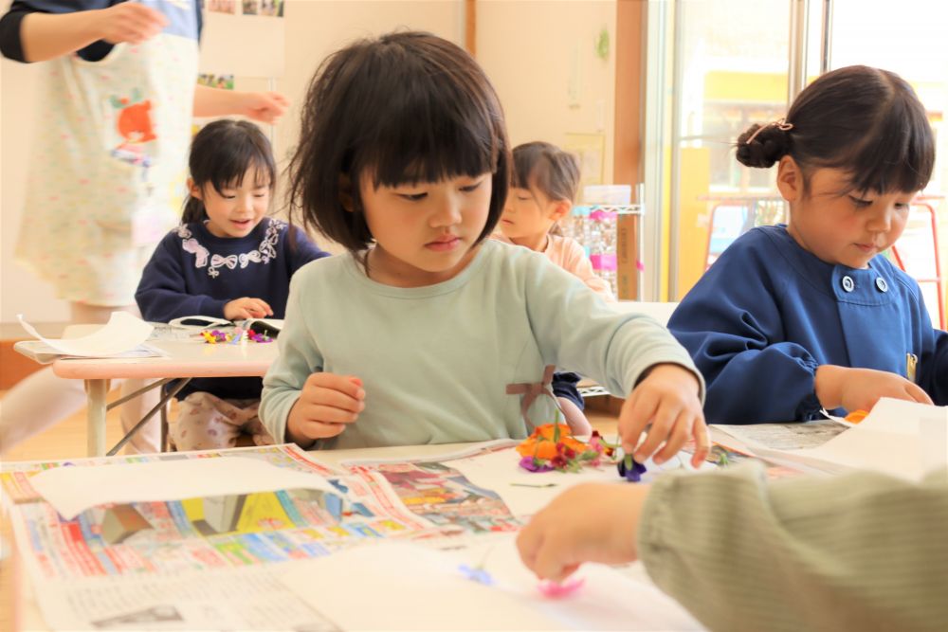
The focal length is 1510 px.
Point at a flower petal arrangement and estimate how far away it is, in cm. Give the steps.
Position in the image: (566, 451)
Edge pixels: (517, 446), (644, 466)
Size in pixels = √((644 - 517)² + (466 - 446)²) = 129 px
True size ≈ 11.9 cm
Depth = focal length · true size / size in pixels = 1510 · 11.9 / 129 = 139.3 cm
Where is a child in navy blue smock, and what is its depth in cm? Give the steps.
Position in the image: (223, 271)
Edge pixels: (209, 447), (237, 123)
Size in pixels = √((237 - 209)² + (447 - 123)²) = 325 px
True size ≈ 58.2 cm
Depth = focal length · true size / size in pixels = 1510 · 58.2 / 325 = 270.4 cm
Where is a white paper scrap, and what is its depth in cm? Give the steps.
Position in the image: (166, 482)
Edge pixels: (35, 488), (342, 494)
Size in pixels = √((342 - 35)² + (494 - 488)²) = 307 px
True size ≈ 25.5 cm
Depth = focal length · true size / size in pixels = 1510 · 25.5 / 307 = 125.4 cm
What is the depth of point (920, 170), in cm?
172.9
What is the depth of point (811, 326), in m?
1.750
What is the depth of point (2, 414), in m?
2.303
